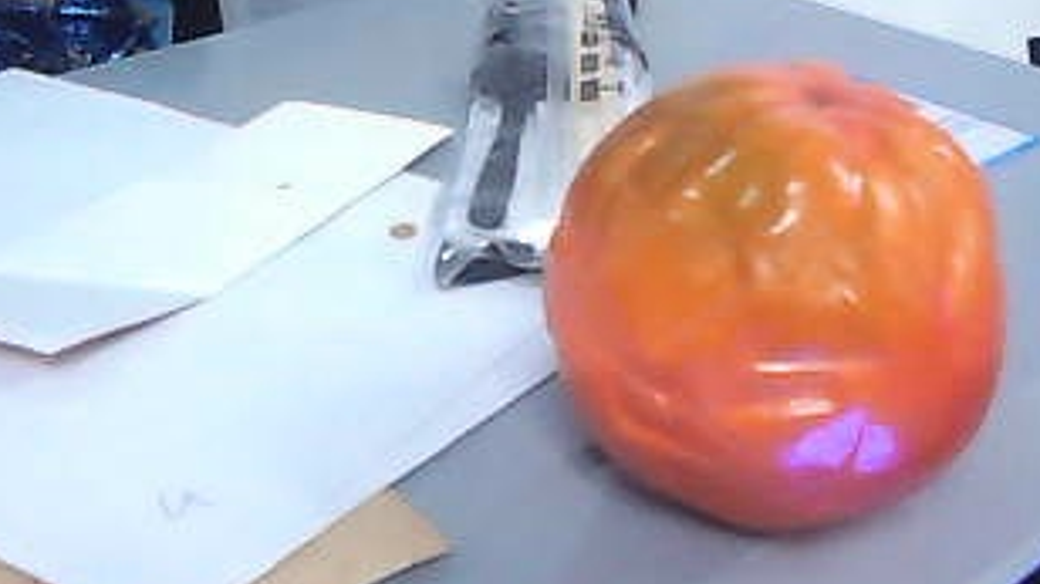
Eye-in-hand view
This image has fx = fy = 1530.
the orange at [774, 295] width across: 7.5 cm
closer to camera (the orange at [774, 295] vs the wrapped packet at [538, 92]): the orange
